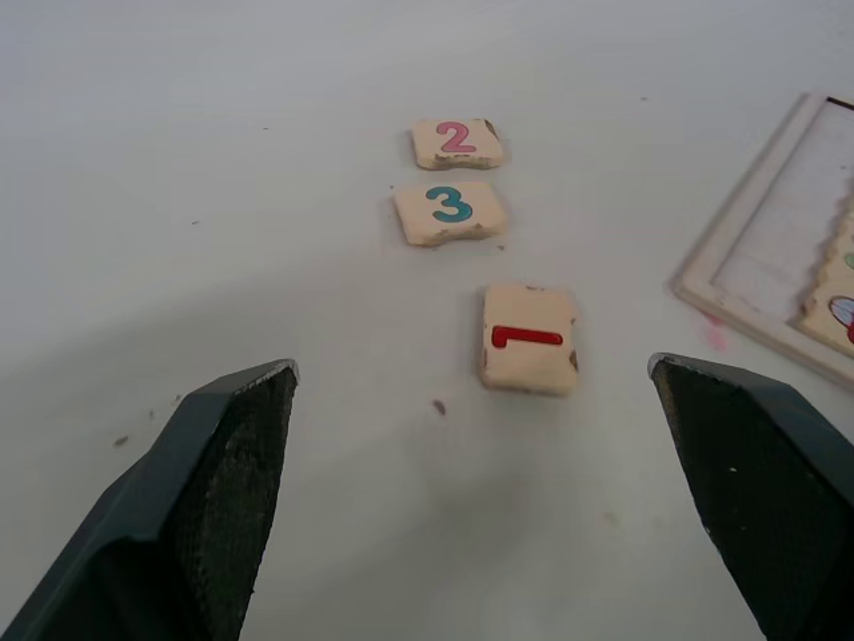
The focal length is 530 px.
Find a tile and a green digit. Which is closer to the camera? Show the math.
Tile: pixel (529, 353), depth ≈ 15.4 cm
Green digit: pixel (455, 199), depth ≈ 19.0 cm
Depths: 15.4 < 19.0
Answer: tile
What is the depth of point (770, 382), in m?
0.08
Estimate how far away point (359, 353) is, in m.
0.15
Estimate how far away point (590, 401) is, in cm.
14.6
